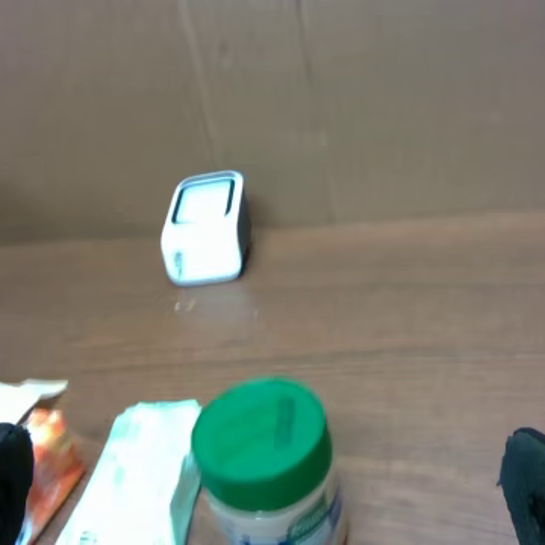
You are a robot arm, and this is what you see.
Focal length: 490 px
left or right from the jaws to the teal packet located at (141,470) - left
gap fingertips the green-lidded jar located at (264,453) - 13 centimeters
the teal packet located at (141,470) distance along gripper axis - 15 centimeters
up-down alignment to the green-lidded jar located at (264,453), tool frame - 9 centimeters down
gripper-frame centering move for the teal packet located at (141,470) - 8 centimeters left, 16 centimeters down
